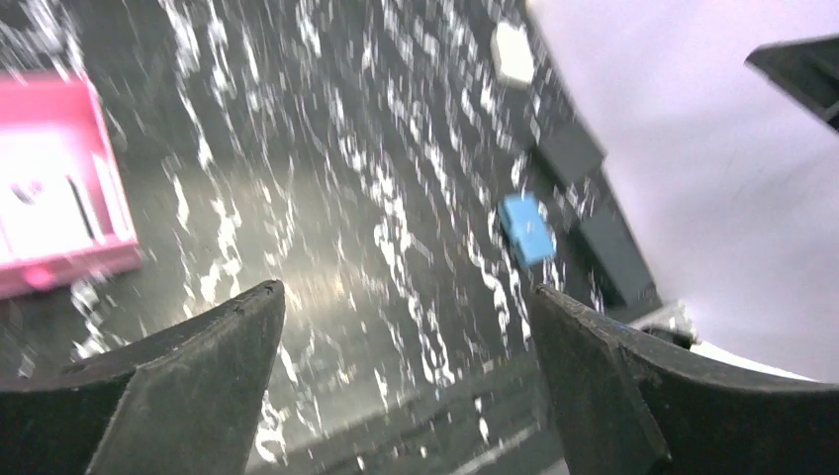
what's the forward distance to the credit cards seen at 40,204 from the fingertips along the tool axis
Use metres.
0.194 meters
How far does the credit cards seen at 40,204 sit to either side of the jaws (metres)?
0.342 meters left
